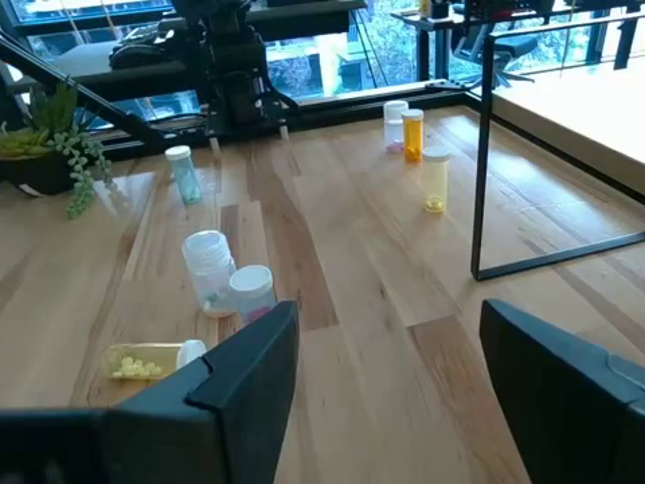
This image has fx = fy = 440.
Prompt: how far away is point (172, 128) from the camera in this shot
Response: That's 699 mm.

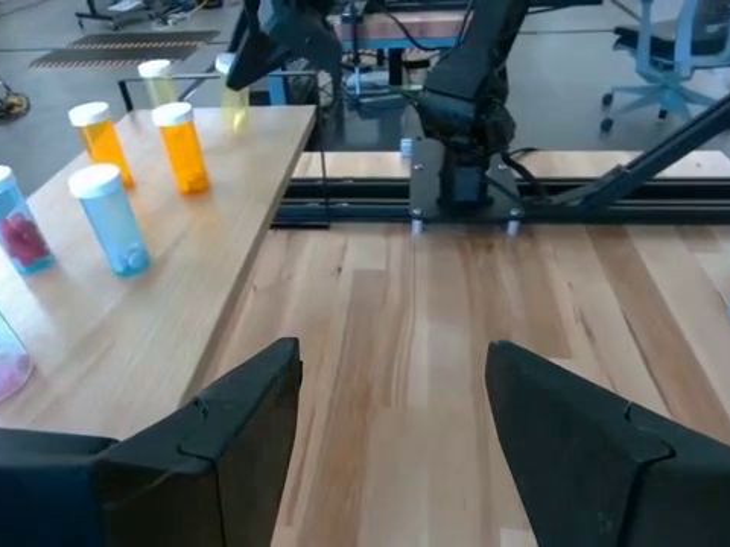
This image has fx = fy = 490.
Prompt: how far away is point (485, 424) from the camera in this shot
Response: That's 366 mm.

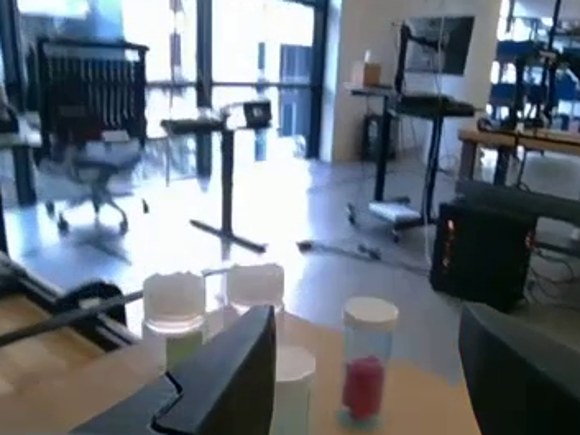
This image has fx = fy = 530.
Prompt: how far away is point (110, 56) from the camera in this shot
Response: That's 2297 mm.

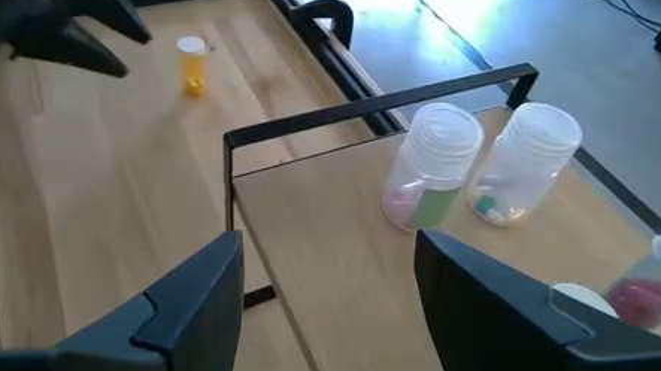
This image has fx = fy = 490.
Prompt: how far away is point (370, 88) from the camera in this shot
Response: That's 539 mm.

